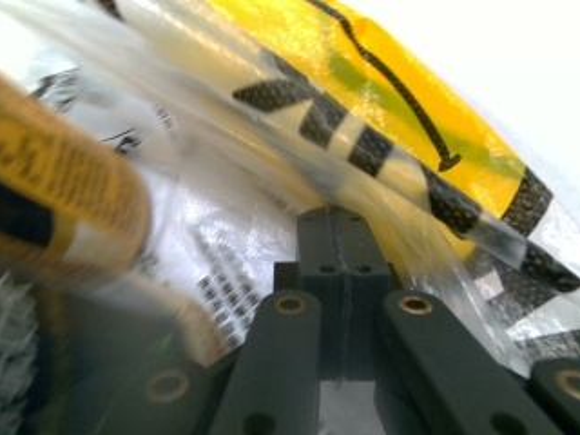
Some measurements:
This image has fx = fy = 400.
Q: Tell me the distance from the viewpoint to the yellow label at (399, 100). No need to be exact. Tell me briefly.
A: 14cm or so.
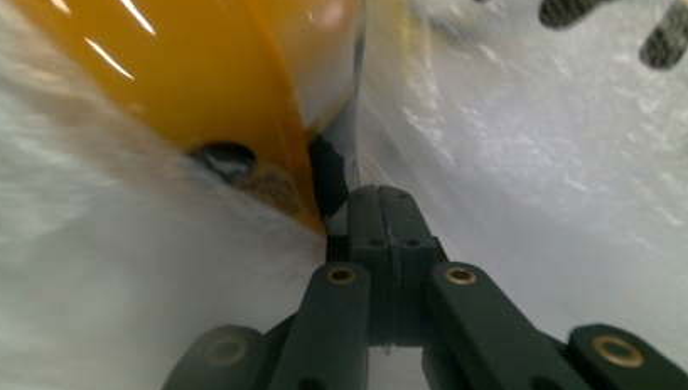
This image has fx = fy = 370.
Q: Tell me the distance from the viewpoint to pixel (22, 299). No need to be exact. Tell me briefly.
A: 16cm or so.
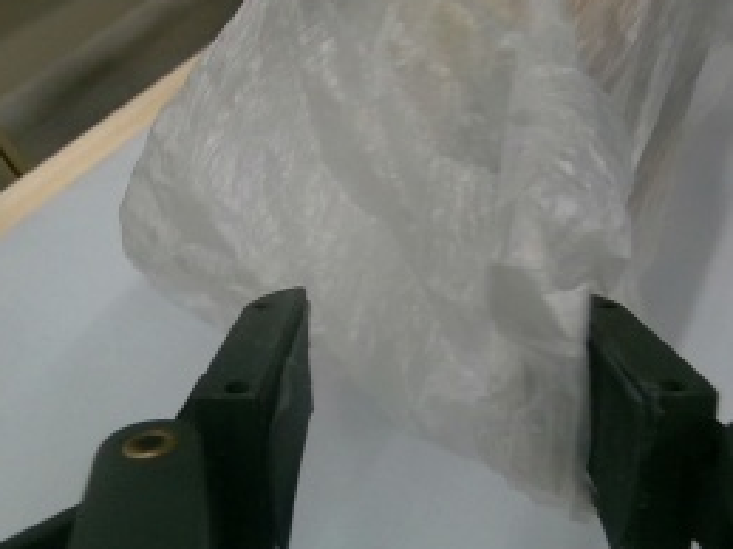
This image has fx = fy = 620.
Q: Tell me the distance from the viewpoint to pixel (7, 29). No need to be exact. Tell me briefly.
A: 137cm or so.
